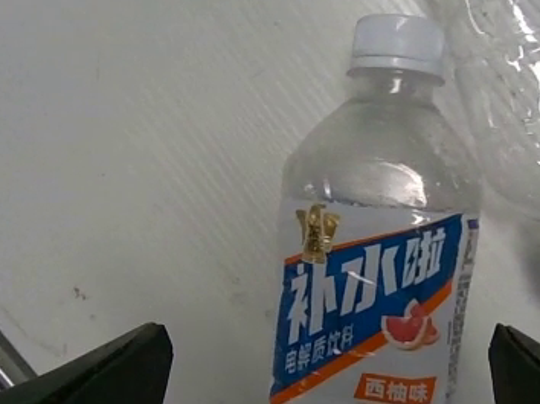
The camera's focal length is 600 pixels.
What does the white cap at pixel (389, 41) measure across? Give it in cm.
1.6 cm
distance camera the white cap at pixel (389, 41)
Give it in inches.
7.2 in
